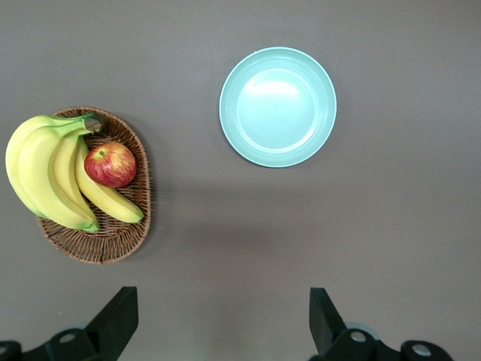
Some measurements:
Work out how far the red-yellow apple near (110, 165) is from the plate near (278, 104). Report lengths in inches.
approx 12 in
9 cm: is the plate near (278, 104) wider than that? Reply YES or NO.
YES.
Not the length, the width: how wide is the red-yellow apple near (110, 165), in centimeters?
Maybe 8 cm.
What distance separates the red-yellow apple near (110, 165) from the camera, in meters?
The camera is 0.46 m from the red-yellow apple near (110, 165).
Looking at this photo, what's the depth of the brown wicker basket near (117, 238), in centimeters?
It's roughly 54 cm from the lens.
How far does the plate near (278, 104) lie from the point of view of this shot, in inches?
Close to 20 in.
